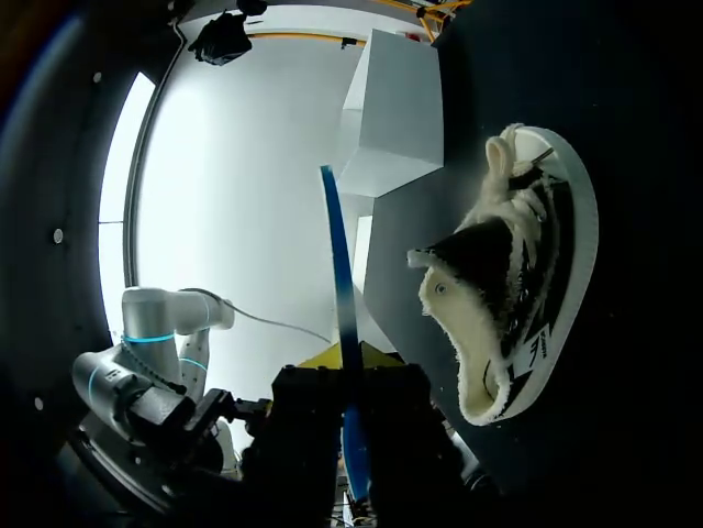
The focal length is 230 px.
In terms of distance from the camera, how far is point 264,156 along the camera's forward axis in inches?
55.22

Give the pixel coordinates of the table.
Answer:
(648,100)

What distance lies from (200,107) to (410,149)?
1.91 m

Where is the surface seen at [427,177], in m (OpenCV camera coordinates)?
(0.133, -0.152, 0.382)

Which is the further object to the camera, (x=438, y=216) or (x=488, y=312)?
(x=438, y=216)

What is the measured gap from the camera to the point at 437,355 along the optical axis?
0.31 meters

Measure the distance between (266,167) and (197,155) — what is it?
596 mm

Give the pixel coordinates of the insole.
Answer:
(339, 252)

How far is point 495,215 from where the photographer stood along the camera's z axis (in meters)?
0.12

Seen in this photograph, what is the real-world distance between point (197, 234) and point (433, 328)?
167.1cm

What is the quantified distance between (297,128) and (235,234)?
34.14 inches

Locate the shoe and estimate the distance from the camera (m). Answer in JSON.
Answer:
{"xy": [517, 286], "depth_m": 0.097}

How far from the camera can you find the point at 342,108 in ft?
4.72

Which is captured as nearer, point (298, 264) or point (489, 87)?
point (489, 87)

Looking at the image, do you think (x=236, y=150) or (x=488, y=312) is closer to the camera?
(x=488, y=312)

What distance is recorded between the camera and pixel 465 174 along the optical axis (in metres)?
0.28

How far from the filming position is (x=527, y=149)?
116 mm

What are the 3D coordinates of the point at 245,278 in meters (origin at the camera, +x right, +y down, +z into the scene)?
(-0.765, 0.118, 1.503)

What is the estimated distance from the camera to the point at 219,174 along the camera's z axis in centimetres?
135.8

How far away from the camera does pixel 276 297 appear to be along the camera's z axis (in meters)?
1.57
